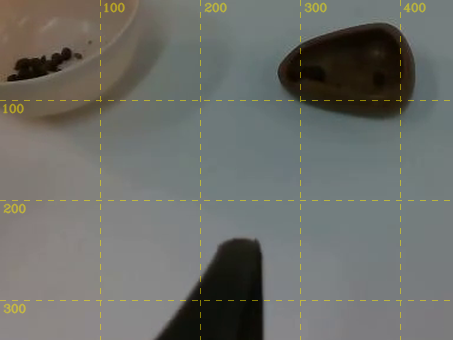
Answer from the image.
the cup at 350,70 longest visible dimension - 0.095 meters
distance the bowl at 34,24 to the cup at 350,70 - 0.245 meters
